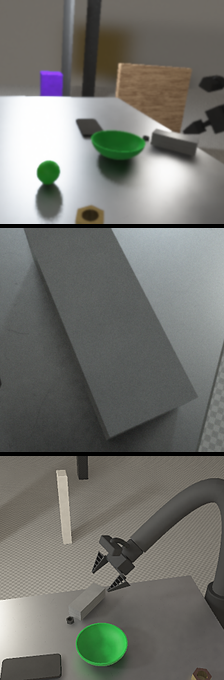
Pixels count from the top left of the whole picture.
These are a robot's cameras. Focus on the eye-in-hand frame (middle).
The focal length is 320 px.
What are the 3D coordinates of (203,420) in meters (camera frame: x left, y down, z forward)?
(-0.049, 0.043, 0.172)

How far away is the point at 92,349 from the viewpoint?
0.14 m

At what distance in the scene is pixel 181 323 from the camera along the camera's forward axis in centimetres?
19.0

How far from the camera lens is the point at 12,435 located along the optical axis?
0.16 metres

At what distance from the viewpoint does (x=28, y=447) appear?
16.3 cm

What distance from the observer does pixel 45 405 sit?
17.0cm

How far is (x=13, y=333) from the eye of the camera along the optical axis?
0.18 metres

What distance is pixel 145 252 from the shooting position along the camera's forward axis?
0.673 feet

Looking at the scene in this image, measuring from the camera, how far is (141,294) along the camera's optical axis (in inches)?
6.13

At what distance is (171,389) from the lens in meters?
0.14
